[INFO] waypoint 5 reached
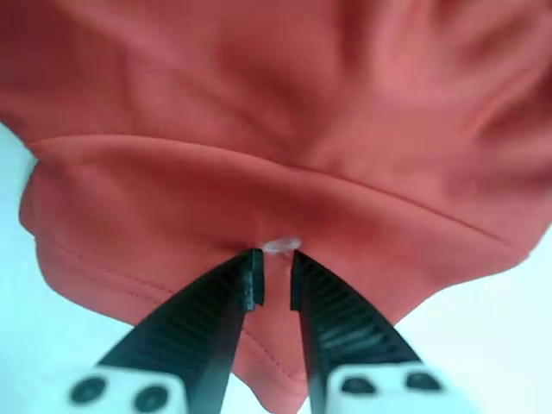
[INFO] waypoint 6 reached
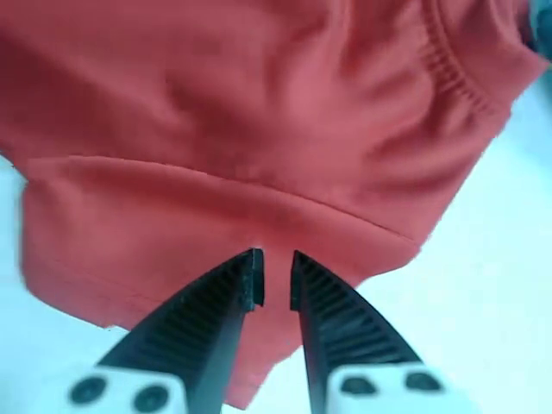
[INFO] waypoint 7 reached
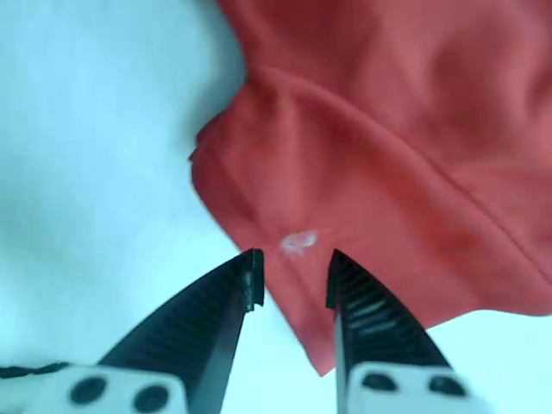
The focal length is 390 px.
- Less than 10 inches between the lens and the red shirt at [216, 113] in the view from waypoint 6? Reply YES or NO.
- YES
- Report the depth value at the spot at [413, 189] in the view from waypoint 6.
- 6.0 inches
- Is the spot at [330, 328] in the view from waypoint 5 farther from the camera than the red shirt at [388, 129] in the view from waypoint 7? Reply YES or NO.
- NO
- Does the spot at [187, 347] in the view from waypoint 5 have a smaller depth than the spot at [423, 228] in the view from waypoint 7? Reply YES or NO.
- YES
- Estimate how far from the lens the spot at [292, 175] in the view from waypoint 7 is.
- 5.7 inches
